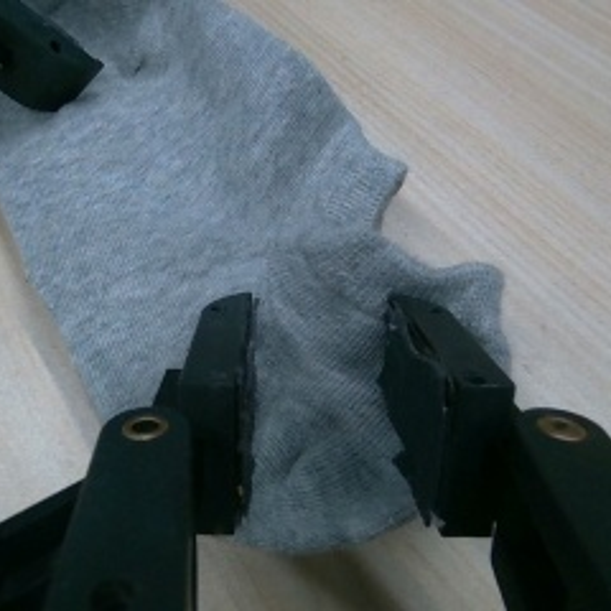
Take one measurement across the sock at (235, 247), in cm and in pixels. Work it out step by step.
True size ≈ 6.9 cm
Edge pixels: (84, 386), (360, 133)
Apparent size = √((360 - 84)² + (386 - 133)²) = 374 px
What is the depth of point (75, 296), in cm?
10.9
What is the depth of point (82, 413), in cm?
12.0
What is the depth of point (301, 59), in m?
0.105
